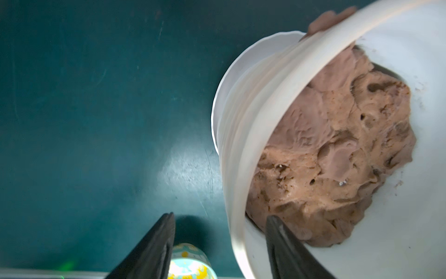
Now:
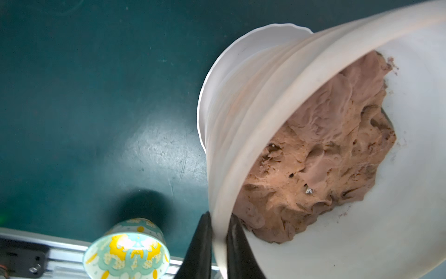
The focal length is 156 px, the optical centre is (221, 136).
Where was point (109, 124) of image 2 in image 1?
[141, 164]
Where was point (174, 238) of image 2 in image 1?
[218, 259]
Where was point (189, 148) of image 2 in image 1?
[213, 168]
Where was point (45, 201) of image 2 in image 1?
[103, 242]
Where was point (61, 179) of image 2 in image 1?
[112, 220]
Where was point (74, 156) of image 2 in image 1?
[119, 198]
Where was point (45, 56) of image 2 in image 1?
[85, 123]
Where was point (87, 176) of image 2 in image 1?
[131, 213]
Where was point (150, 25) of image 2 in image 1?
[158, 74]
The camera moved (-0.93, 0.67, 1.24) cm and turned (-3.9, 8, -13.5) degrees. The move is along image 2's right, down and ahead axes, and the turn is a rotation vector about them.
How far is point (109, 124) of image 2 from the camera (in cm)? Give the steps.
Match in image 1: (141, 164)
Lens distortion: small
Without the rotation = (141, 164) rotated by (3.9, -8, 13.5) degrees = (108, 132)
Parallax in y = 132 - 124 = 8 px, too small to triangulate
Estimated depth: about 21.5 cm
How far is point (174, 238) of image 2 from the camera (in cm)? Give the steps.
Match in image 1: (218, 259)
Lens distortion: small, but non-square pixels can throw off triangulation
Estimated depth: about 30.1 cm
